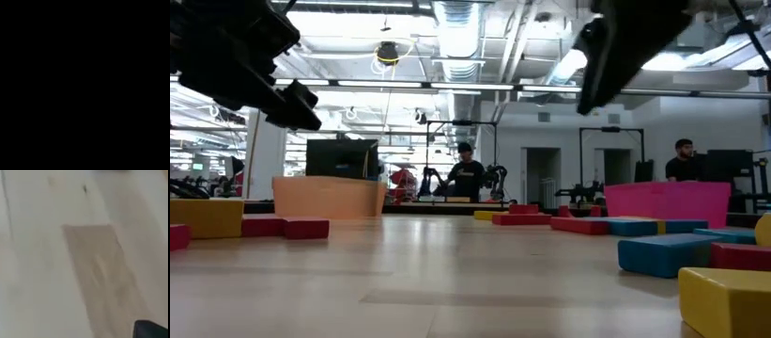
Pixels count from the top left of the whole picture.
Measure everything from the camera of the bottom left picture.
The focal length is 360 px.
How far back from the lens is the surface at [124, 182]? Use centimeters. About 36.9 cm
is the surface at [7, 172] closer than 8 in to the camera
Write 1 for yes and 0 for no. 0
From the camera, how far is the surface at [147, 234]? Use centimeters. About 32.3 cm
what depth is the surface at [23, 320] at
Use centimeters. About 23.6 cm
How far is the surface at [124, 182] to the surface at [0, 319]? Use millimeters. About 200 mm
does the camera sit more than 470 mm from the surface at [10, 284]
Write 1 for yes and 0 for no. 0
